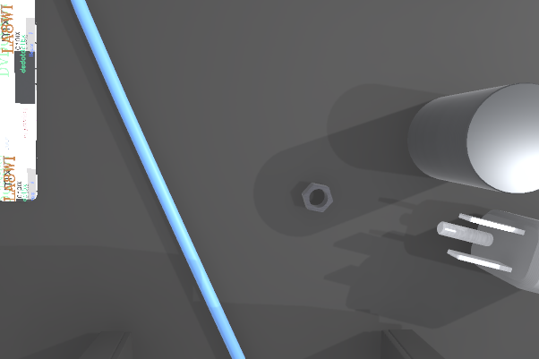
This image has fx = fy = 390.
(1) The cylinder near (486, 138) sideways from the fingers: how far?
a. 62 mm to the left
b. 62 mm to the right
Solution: b
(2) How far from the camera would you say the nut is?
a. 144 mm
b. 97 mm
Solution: a
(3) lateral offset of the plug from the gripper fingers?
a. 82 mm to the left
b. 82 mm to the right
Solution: b
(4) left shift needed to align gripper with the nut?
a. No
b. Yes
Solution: a
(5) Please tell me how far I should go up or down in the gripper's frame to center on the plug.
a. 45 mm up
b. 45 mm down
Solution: a
